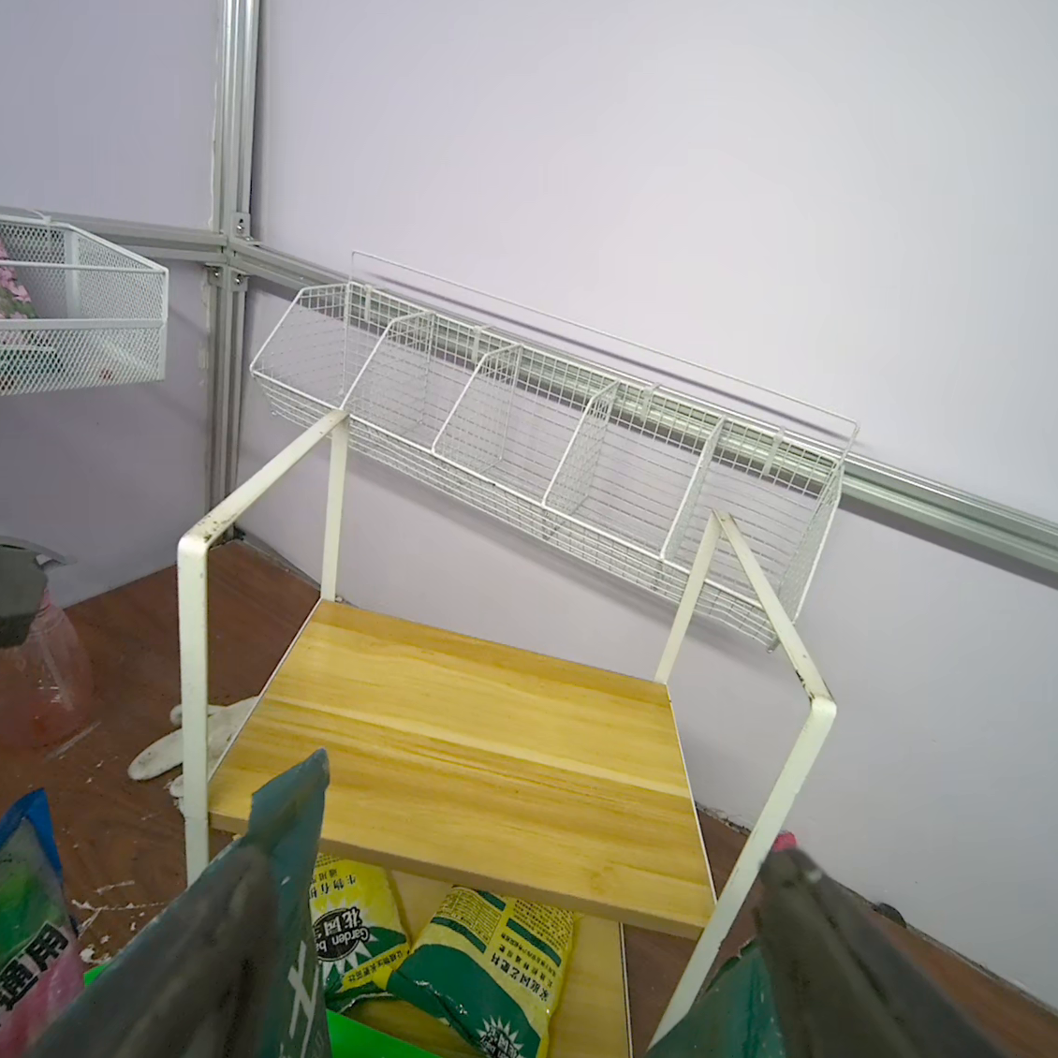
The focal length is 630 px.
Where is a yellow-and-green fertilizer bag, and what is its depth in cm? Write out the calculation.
Pixel: (480, 974)
Endpoints: (399, 965), (558, 1002)
Size in pixels = sqrt((558 - 399)^2 + (1002 - 965)^2) = 163 px
Real size: about 11.3 cm
Distance from the camera = focal length * real size / size in pixels = 630 * 11.3 / 163 = 43.7 cm
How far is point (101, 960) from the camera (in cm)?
44.0
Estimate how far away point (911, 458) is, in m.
0.53
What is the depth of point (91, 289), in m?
0.60
